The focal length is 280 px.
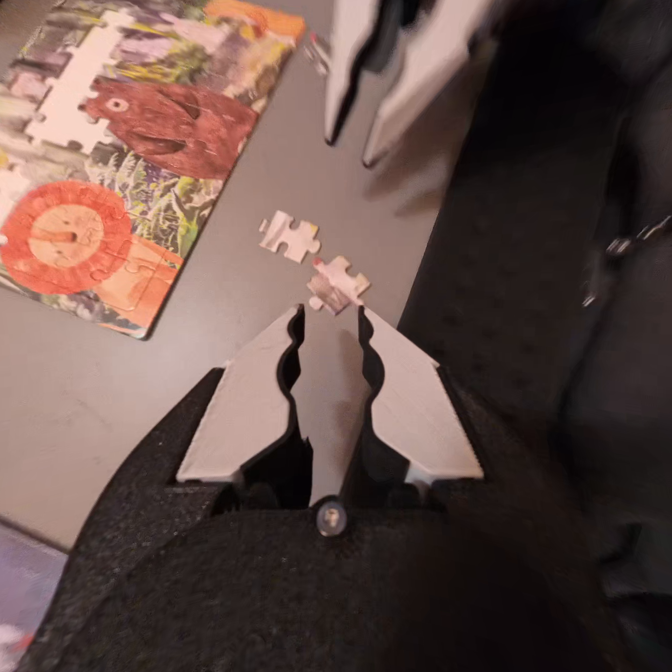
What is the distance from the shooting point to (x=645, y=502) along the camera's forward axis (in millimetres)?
123

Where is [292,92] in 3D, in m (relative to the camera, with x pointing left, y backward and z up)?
(0.035, -0.231, 0.200)

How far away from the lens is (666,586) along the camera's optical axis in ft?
0.391

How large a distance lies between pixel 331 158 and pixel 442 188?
8.9 cm

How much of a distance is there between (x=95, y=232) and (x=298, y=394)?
0.627 ft

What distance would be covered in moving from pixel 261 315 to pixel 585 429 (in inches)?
8.01

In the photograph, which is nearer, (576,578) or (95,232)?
(576,578)

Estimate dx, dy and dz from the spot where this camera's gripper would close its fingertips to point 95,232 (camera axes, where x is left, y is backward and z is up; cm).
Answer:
(17.7, -5.5, 6.2)

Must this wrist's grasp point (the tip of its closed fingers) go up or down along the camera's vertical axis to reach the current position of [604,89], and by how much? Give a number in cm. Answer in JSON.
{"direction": "up", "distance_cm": 16.5}

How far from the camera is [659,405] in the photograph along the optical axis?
13.1 centimetres

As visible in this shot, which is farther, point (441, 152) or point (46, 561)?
point (441, 152)

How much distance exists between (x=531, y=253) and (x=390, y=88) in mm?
179

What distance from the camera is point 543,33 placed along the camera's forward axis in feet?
0.716

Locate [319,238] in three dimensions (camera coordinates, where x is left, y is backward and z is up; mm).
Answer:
(12, -206, 72)

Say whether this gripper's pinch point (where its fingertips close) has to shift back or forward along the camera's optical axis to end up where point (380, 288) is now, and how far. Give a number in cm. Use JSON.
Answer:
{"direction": "forward", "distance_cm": 4.5}

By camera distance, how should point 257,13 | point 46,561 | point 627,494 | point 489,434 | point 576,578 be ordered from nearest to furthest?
point 576,578 < point 489,434 < point 627,494 < point 46,561 < point 257,13

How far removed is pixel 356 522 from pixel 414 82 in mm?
182

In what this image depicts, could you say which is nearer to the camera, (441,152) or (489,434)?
(489,434)

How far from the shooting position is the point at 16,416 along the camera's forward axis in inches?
7.24

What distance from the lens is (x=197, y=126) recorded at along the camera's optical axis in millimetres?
225

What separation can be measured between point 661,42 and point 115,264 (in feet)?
1.399

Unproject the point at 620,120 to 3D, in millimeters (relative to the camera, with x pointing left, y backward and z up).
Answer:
(-206, -204, 156)

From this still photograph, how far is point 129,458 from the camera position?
66 mm

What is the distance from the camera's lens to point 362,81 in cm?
23.3

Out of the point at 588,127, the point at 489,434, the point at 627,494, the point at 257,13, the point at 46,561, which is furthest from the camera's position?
the point at 257,13

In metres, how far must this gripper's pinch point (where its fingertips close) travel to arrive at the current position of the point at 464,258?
0.094

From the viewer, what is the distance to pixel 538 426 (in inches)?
6.28
